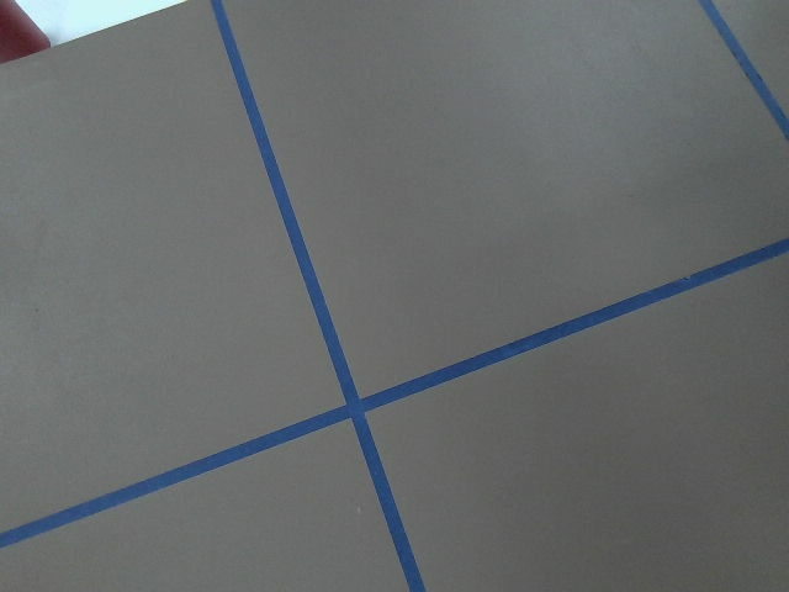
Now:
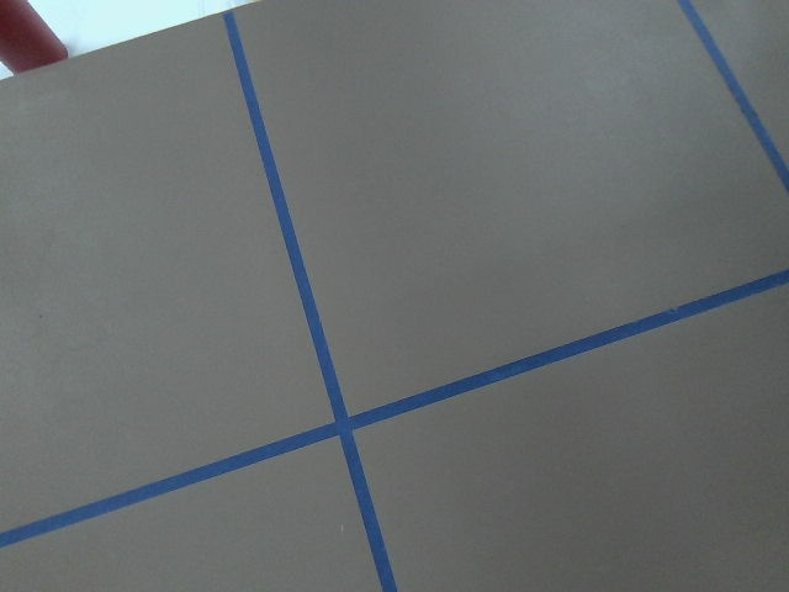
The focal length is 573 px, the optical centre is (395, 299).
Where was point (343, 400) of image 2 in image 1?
[353, 382]
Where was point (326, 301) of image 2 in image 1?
[331, 283]
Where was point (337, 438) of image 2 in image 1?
[349, 420]
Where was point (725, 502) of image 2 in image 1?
[745, 468]
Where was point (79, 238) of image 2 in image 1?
[73, 229]
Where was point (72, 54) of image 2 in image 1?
[54, 43]
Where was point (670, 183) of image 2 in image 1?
[675, 149]
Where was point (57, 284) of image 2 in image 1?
[53, 276]
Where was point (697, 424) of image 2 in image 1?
[713, 391]
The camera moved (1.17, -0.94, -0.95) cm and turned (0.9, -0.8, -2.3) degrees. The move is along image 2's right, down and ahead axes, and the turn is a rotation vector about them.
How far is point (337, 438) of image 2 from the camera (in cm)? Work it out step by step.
In image 1: (349, 420)
Lens distortion: small
Corrected for the turn = (349, 420) rotated by (-0.9, 0.8, 2.3) degrees = (352, 428)
Parallax in x = 352 − 337 = 15 px
Pixels from centre = 352 − 395 = -43 px
Depth = (focal length × move right − pixels from centre × move ahead) ÷ parallax = (573 × 1.17 − (-43) × (-0.95)) ÷ 15 = (670.41 − 40.85) ÷ 15 = 629.56 ÷ 15 = 42.0 cm
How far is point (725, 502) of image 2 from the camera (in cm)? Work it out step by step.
In image 1: (745, 468)
Lens distortion: small
Corrected for the turn = (745, 468) rotated by (-0.9, 0.8, 2.3) degrees = (750, 494)
Parallax in x = 750 − 725 = 25 px
Pixels from centre = 750 − 395 = 355 px
Depth = (focal length × move right − pixels from centre × move ahead) ÷ parallax = (573 × 1.17 − 355 × (-0.95)) ÷ 25 = (670.41 − (-337.25)) ÷ 25 = 1007.66 ÷ 25 = 40.3 cm
